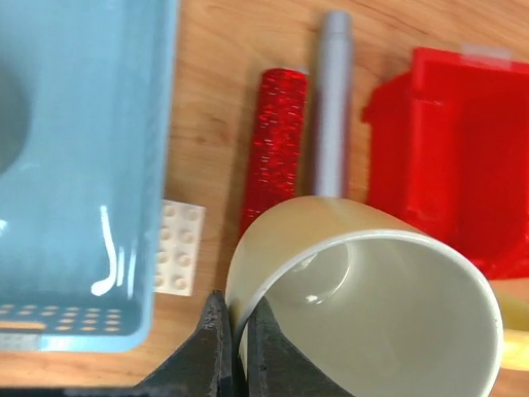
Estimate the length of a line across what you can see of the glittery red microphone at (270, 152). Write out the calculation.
Real size: about 3.8 cm
Endpoints: (250, 150), (298, 156)
Apparent size = sqrt((298 - 250)^2 + (156 - 150)^2) = 48 px
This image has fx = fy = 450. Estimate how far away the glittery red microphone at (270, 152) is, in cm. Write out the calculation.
Distance = focal length * real size / apparent size = 450 * 3.8 / 48 = 35.6 cm
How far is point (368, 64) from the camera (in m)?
0.40
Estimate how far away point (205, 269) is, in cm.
37.2
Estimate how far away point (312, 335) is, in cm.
18.9
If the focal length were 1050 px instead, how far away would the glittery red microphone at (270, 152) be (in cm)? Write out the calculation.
Distance = focal length * real size / apparent size = 1050 * 3.8 / 48 = 83.1 cm
